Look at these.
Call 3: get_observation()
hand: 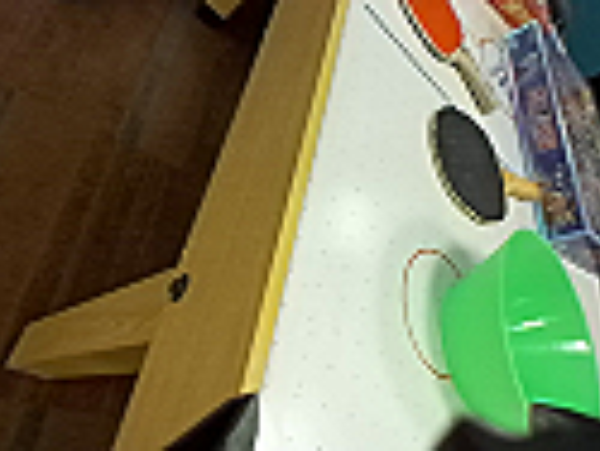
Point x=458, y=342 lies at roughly 36.2 centimetres from the camera.
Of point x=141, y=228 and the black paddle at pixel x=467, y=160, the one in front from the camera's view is the black paddle at pixel x=467, y=160.
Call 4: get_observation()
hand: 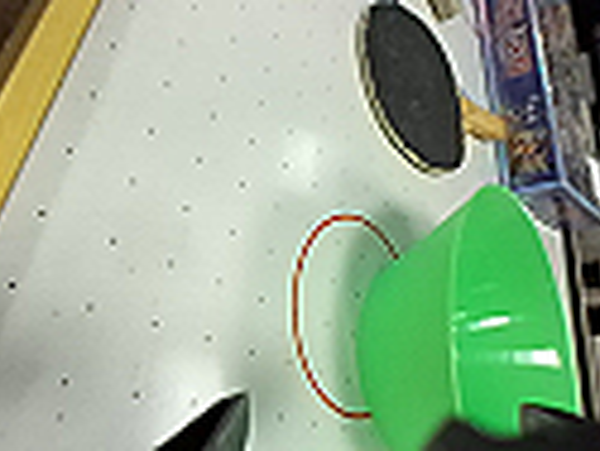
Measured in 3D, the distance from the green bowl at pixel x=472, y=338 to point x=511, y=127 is 28.7 centimetres.
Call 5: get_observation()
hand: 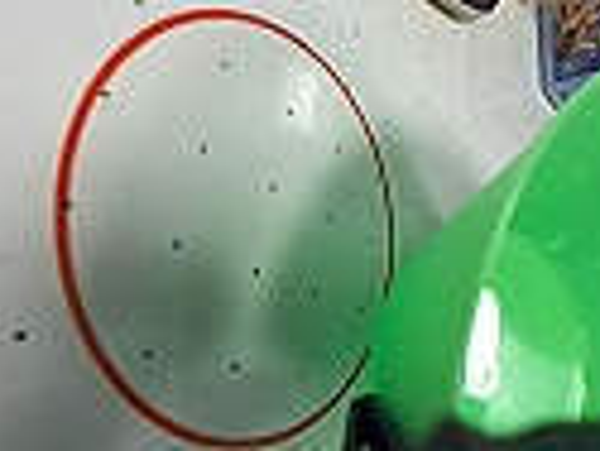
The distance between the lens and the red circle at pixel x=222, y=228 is 11.8 centimetres.
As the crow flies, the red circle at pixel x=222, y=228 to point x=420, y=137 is 11.7 centimetres.
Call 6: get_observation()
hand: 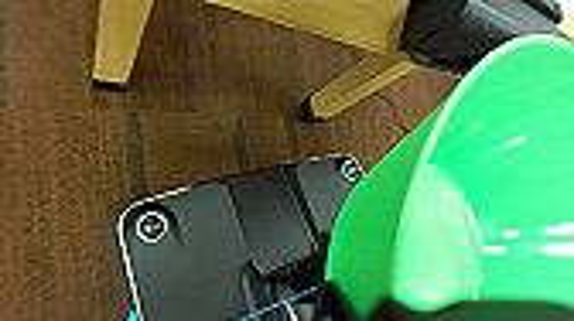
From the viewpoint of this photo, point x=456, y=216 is 18.2 centimetres away.
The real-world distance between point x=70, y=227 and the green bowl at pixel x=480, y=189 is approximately 87.1 centimetres.
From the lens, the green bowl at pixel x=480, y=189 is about 18.2 centimetres away.
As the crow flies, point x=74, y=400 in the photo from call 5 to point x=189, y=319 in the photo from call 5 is 3.0 centimetres.
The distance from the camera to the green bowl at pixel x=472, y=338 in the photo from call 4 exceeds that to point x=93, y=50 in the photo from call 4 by 16.5 centimetres.
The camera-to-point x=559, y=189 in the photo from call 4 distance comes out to 48.3 centimetres.
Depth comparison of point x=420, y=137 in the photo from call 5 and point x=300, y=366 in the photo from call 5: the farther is point x=420, y=137 in the photo from call 5.
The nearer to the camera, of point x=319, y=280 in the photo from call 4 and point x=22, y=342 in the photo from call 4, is point x=22, y=342 in the photo from call 4.
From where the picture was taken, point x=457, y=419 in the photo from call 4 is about 7.8 centimetres away.
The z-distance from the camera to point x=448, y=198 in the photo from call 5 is 20.9 centimetres.
